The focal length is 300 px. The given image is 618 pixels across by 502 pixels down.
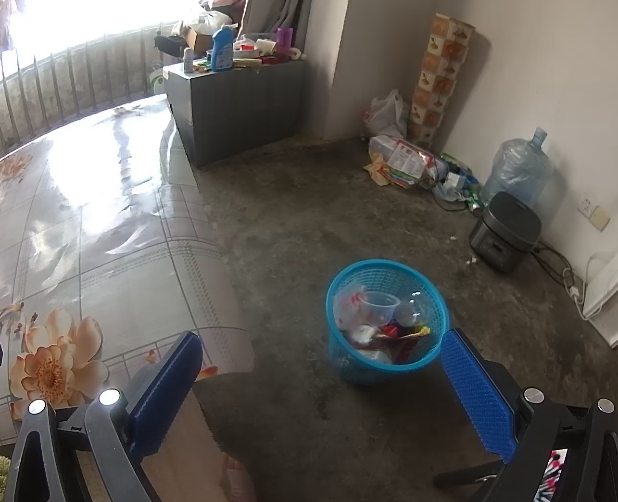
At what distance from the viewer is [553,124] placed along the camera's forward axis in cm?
89.9

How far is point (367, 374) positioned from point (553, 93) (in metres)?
1.39

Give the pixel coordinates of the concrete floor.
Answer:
(315, 226)

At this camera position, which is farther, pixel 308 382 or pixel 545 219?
pixel 545 219

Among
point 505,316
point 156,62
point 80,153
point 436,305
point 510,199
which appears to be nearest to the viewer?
point 80,153

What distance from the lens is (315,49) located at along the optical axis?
1207 millimetres

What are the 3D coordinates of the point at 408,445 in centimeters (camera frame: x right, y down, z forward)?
(22.6, 45.1, 55.0)

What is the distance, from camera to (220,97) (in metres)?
1.02

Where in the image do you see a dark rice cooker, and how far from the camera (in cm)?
[503,231], 84.2 cm

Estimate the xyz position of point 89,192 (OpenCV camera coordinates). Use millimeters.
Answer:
(-286, -76, 301)

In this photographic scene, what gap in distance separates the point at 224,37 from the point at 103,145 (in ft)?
2.60

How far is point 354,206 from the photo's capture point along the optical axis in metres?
1.11

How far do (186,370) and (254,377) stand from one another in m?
0.60

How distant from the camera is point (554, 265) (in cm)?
102.7

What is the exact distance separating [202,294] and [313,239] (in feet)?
2.40

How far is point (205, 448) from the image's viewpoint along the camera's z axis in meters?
0.28

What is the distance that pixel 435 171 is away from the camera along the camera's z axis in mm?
1208

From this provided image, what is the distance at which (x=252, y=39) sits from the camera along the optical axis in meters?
1.15

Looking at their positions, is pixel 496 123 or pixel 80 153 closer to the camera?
pixel 80 153
